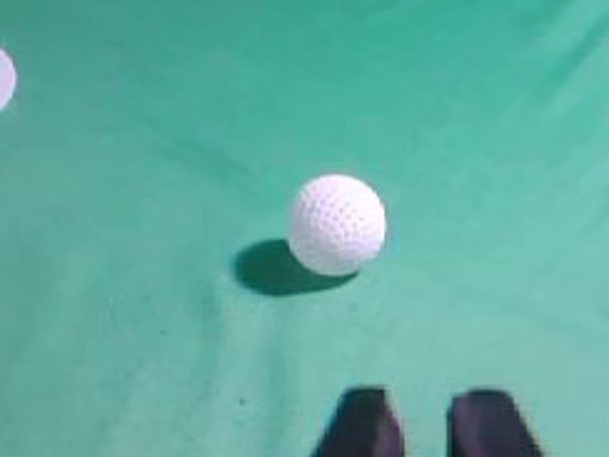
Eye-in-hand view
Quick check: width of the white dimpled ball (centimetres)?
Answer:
3.7
